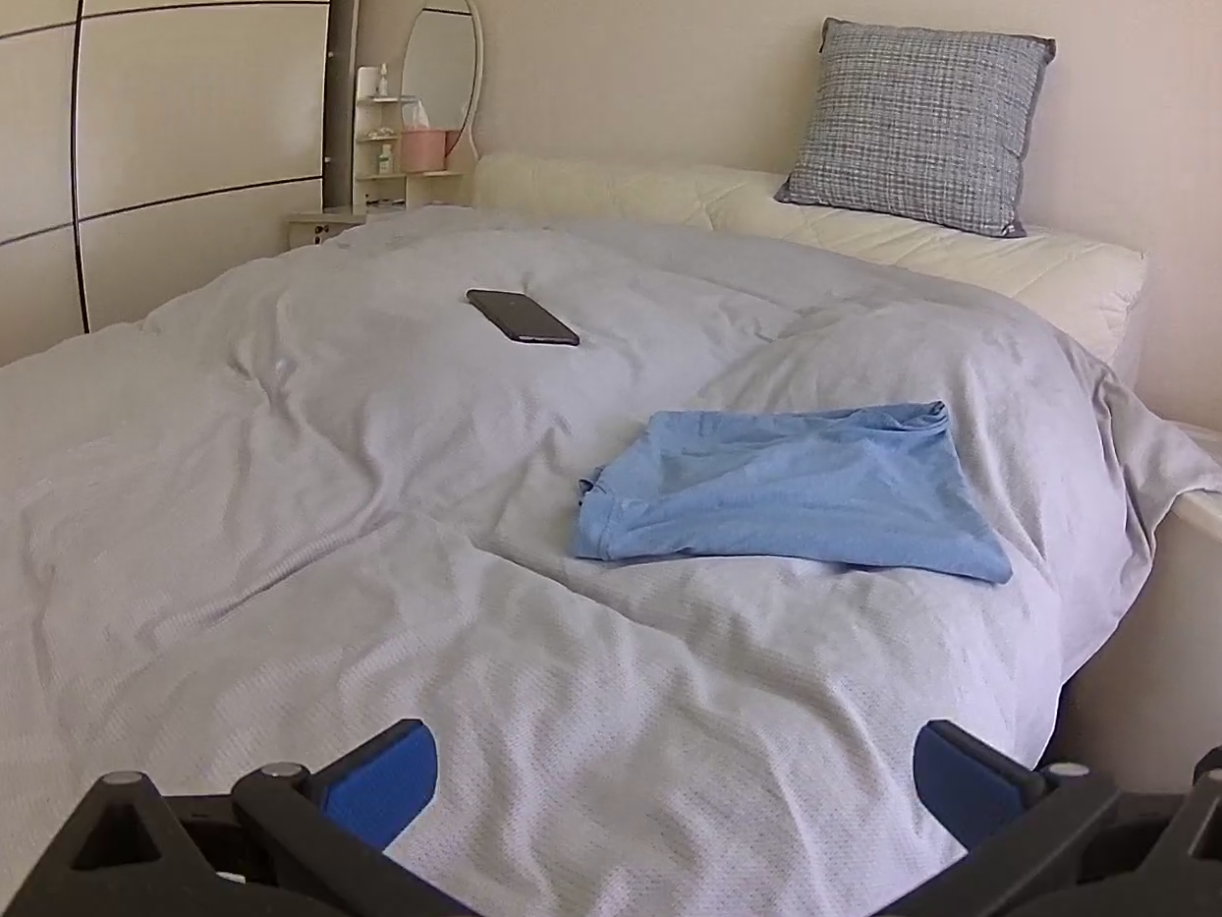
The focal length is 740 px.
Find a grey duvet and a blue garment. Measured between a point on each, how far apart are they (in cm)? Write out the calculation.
Grey duvet: pixel (250, 512), depth ≈ 51.5 cm
Blue garment: pixel (791, 502), depth ≈ 52.6 cm
Gap in the image plane ≈ 41.7 cm
Depth gap = 52.6 - 51.5 = 1.1 cm
Straight-line distance = sqrt(gap in the image plane^2 + depth gap^2) = sqrt(41.7^2 + 1.1^2) = 41.7 cm
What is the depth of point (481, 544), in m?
0.504
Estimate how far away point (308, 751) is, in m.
0.300
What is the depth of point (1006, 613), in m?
0.467
